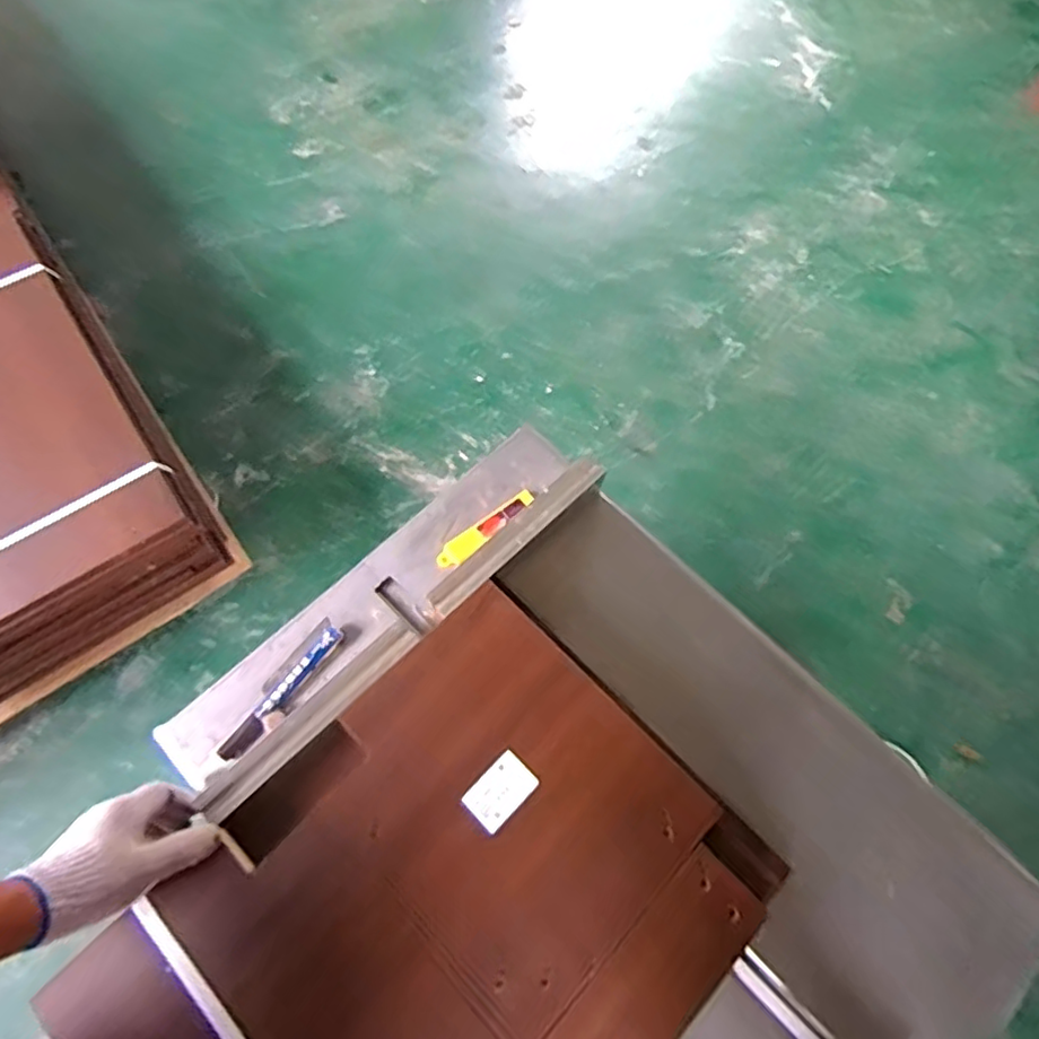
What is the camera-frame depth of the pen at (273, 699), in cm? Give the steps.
Edge pixels: (336, 627), (224, 761)
True size parallel to the image plane ≈ 17.8 cm
Size in the image = √((336 - 224)² + (761 - 627)²) = 175 px
Focal length ≈ 680 px
Distance from the camera = focal length · true size / size in the image = 680 · 17.8 / 175 = 69.2 cm
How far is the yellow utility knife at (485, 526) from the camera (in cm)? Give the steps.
Edge pixels: (437, 566), (532, 494)
True size parallel to the image plane ≈ 13.9 cm
Size in the image = √((532 - 437)² + (566 - 494)²) = 119 px
Distance from the camera = focal length · true size / size in the image = 680 · 13.9 / 119 = 79.4 cm
